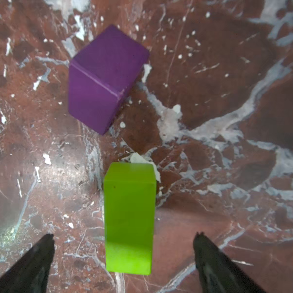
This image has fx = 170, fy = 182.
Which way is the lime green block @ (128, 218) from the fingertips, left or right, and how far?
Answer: Right: 0.5 cm
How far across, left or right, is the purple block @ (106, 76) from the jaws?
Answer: Left: 0.6 cm
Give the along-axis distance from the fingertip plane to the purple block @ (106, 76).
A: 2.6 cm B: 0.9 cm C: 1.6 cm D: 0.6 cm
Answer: A
